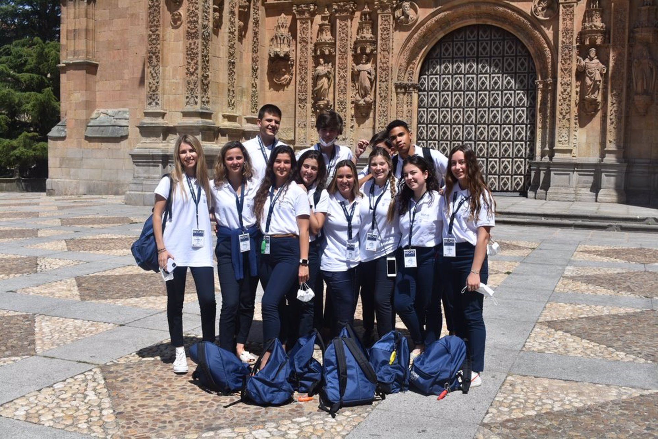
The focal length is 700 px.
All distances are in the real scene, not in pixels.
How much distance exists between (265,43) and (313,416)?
694 inches

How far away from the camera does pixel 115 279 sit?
26.6ft

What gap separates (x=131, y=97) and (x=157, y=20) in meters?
3.37

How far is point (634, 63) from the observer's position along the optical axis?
16.8 metres

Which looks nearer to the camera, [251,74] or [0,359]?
[0,359]

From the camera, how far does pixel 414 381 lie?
4535 mm

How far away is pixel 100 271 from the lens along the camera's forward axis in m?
8.51

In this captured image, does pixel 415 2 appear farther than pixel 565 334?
Yes

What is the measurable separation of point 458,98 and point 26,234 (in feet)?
39.5

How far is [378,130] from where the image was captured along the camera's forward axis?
1938 centimetres

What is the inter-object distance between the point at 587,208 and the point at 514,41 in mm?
5602

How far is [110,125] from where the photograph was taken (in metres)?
19.9

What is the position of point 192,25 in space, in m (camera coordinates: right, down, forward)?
(-3.29, -4.67, 16.80)

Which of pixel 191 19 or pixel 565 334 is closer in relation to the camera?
pixel 565 334

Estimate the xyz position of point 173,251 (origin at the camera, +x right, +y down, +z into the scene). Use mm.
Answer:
(-1104, 228, 4949)

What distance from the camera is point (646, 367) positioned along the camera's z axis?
5016 mm

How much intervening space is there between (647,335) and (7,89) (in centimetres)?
2617

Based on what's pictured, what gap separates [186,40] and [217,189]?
501 inches

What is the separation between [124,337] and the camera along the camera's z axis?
568 cm

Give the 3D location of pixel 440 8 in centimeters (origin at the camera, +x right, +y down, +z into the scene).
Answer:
(302, -570, 1881)

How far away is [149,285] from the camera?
7.81 meters

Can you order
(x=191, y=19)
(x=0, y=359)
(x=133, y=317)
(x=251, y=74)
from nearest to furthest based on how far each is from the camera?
1. (x=0, y=359)
2. (x=133, y=317)
3. (x=191, y=19)
4. (x=251, y=74)

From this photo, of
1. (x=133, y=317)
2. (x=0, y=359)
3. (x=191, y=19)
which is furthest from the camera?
(x=191, y=19)
